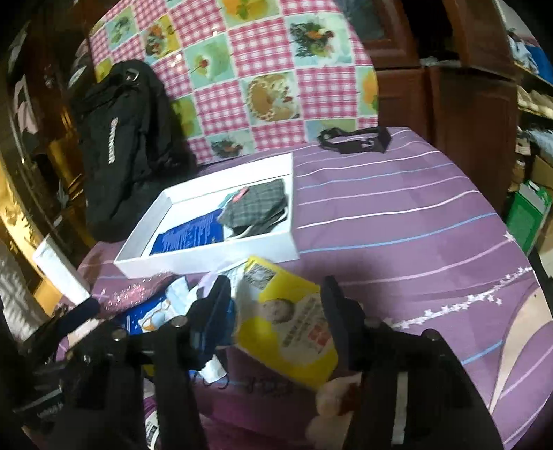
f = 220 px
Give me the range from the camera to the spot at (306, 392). Somewhere near 0.108 metres.
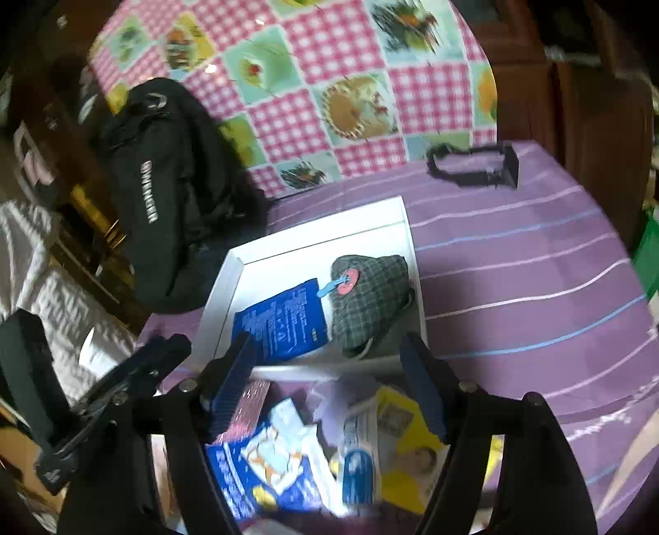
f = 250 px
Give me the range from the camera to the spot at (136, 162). Somewhere near 0.339 metres.
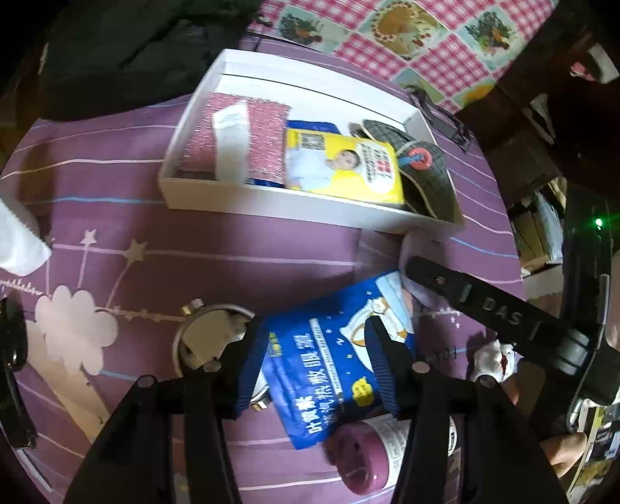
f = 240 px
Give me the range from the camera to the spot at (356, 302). Somewhere near 0.159 metres.
